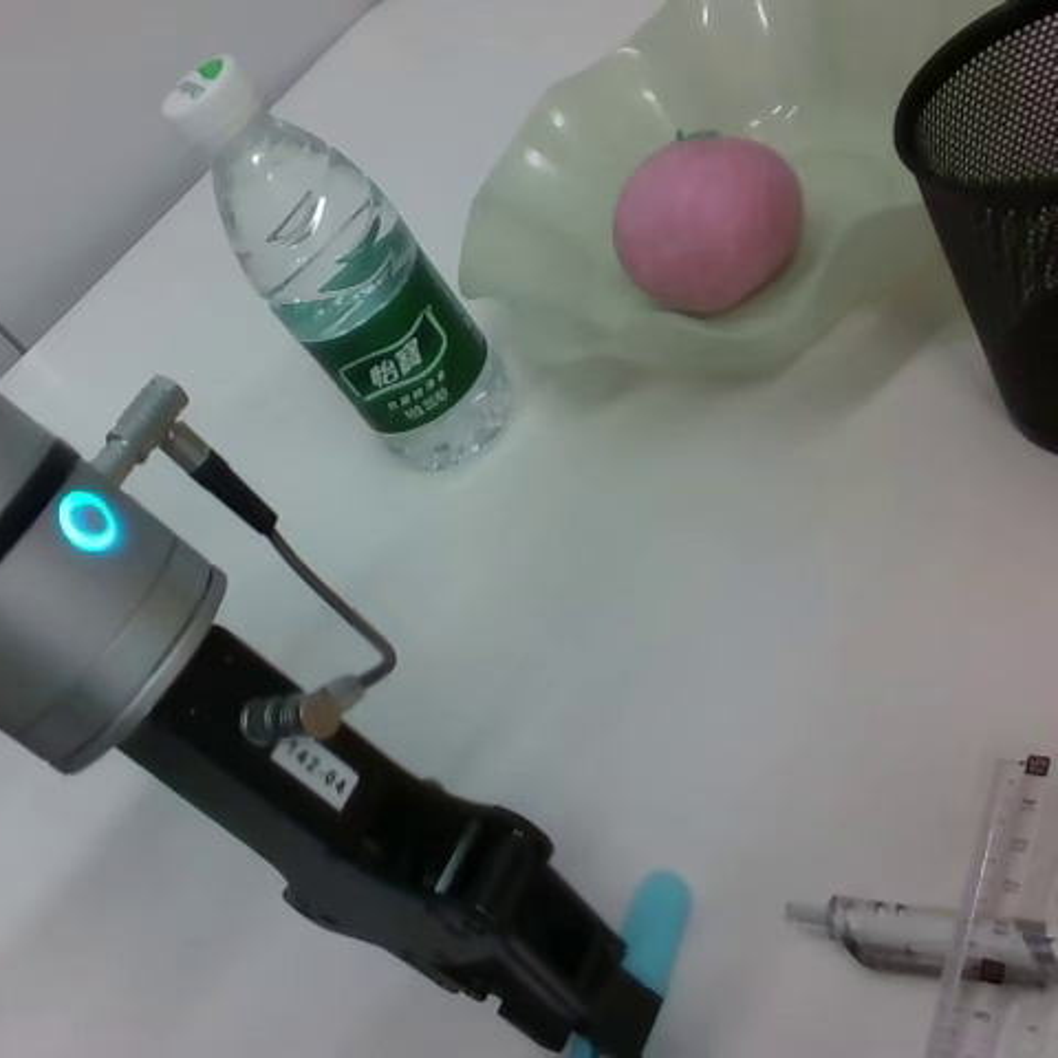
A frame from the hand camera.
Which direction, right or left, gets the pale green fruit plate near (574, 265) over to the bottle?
Left.

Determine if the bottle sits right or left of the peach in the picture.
Left.

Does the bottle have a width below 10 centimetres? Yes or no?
Yes.

